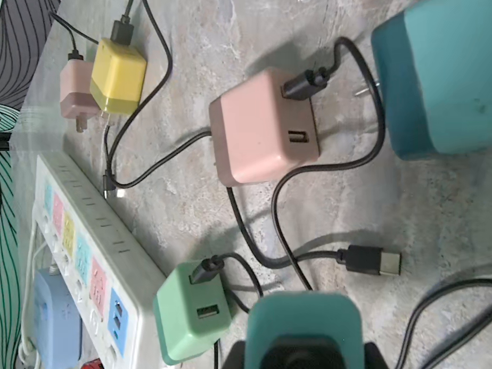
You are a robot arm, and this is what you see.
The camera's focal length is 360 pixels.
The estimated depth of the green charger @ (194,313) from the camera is 19 centimetres.
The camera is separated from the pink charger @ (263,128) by 15 centimetres.
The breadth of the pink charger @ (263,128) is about 5 centimetres.
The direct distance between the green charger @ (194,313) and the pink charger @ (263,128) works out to 11 centimetres.
